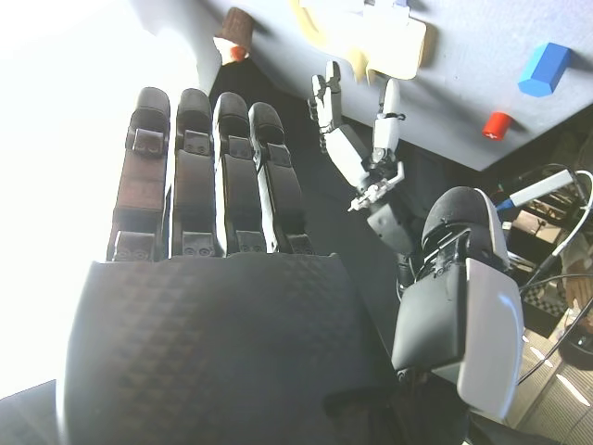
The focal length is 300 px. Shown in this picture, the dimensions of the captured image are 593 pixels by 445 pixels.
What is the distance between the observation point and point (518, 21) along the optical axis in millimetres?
259

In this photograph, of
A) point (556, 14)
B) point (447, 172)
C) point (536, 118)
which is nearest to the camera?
point (556, 14)

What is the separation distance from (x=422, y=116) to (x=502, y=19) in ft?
1.069

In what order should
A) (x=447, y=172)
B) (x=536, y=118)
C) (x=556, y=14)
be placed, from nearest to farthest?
(x=556, y=14), (x=536, y=118), (x=447, y=172)

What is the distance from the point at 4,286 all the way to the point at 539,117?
86.3 centimetres

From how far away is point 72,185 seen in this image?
1.635 ft

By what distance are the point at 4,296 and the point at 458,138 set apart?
0.891 metres

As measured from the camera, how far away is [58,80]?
0.429 meters

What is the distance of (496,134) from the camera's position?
436mm

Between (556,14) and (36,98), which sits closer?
(556,14)

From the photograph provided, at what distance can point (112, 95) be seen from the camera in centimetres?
49.1

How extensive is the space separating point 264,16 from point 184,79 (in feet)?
0.642

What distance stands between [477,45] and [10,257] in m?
0.728

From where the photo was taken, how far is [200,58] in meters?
0.567

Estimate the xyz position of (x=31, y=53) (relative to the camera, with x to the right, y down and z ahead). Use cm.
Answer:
(-38.3, -26.7, 39.2)

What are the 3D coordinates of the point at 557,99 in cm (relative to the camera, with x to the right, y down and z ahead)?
(31.5, -16.9, 33.7)

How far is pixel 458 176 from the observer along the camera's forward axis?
81.6 centimetres

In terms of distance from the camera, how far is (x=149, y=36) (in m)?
0.489

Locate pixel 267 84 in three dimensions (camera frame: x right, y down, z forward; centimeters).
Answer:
(-8.1, -40.8, 77.3)

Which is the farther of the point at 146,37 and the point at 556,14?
the point at 146,37

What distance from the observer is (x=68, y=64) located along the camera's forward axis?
0.429m

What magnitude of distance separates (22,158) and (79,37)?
0.671 feet

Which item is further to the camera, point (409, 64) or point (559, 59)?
point (409, 64)
